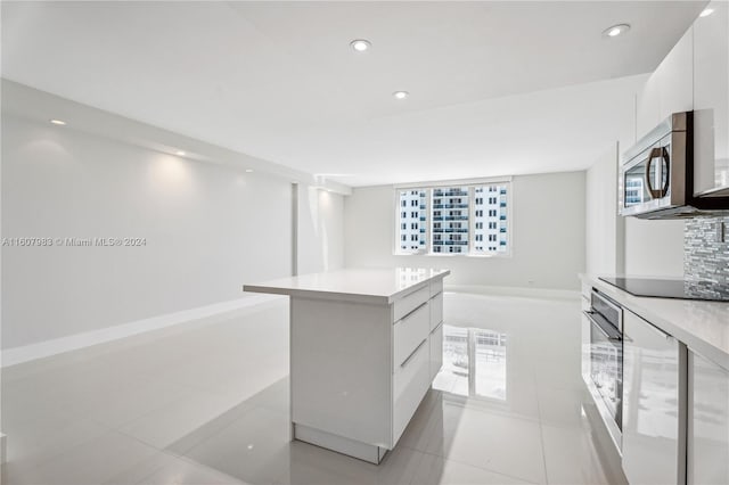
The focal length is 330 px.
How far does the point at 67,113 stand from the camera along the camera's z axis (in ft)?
10.5

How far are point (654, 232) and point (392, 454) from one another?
346 cm

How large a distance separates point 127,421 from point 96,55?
8.47 feet

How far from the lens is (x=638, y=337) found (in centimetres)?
134

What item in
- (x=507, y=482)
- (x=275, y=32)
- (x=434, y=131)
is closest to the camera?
(x=507, y=482)

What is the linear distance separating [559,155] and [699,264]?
411cm

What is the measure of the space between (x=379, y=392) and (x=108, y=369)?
2.76 m

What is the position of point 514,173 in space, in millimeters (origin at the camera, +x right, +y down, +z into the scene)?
(3201, -1473, 6996)

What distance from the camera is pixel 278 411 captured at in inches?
87.9

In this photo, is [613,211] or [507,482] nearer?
[507,482]

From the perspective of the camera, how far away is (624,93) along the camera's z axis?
3.04 meters

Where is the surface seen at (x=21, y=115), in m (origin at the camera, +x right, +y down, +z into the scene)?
(-3.22, -1.19, 3.07)

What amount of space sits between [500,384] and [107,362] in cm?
359

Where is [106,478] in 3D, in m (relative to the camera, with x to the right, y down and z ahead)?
(-1.25, 1.15, 1.59)

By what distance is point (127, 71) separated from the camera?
8.64 ft

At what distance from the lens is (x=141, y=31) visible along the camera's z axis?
2.11 meters

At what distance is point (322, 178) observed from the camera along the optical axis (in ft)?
24.4

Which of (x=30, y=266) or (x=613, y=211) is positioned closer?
(x=30, y=266)

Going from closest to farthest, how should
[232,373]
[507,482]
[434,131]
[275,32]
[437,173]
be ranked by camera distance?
[507,482], [275,32], [232,373], [434,131], [437,173]

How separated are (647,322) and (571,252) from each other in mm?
6296

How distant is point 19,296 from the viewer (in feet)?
10.4

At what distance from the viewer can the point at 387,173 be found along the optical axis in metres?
7.00

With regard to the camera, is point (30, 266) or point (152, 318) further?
point (152, 318)
